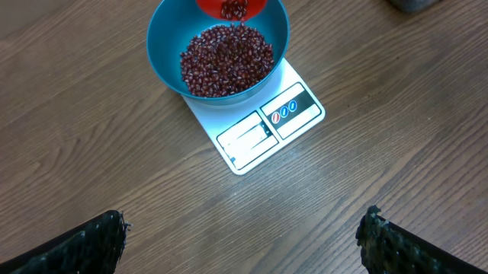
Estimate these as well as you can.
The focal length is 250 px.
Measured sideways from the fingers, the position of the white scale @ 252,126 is one centimetre to the right.
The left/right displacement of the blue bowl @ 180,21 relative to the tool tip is nine centimetres to the left.
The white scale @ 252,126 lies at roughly thirty-four centimetres from the camera.
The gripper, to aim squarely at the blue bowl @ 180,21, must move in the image up.
